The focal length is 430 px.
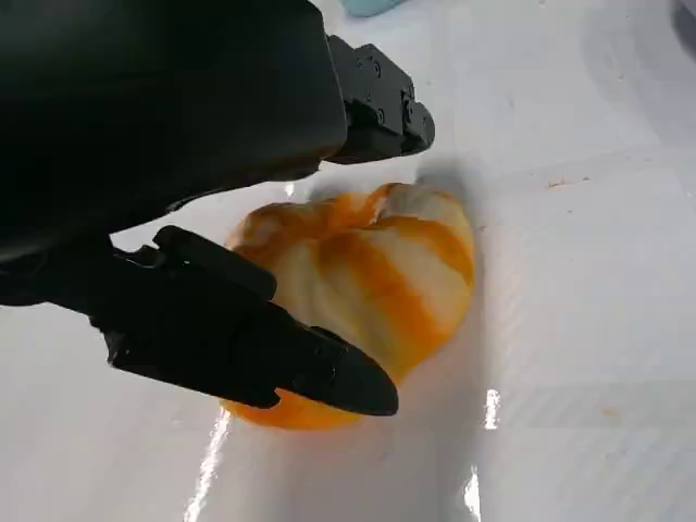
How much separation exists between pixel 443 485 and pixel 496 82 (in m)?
0.200

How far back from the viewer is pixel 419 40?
291 mm

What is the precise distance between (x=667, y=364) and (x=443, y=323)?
0.066m

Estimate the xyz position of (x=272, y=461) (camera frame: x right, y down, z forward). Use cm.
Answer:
(-3.1, 7.5, 16.0)

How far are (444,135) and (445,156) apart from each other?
0.054 feet

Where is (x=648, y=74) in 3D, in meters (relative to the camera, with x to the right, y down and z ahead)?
(0.132, -0.085, 0.189)

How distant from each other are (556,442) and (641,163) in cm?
11.3

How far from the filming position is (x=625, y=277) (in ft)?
0.467

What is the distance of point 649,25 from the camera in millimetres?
207

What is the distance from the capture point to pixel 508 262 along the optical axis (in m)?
0.166

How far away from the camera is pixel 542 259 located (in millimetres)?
160

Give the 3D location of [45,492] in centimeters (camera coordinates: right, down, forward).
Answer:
(-14.5, 10.8, 19.8)

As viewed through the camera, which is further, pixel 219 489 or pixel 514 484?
pixel 219 489

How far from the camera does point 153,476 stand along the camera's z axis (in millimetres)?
178

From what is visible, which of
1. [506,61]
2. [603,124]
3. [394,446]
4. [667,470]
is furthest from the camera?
[506,61]

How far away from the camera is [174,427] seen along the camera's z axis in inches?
7.45

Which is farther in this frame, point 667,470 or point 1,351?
point 1,351

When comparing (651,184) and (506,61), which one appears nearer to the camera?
(651,184)

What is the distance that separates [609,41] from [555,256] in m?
0.133

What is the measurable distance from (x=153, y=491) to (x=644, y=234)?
0.213m

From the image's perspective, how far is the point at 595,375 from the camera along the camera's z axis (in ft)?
0.428

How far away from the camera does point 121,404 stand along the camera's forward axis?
0.693ft

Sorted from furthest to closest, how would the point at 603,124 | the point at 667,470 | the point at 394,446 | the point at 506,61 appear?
the point at 506,61 → the point at 603,124 → the point at 394,446 → the point at 667,470
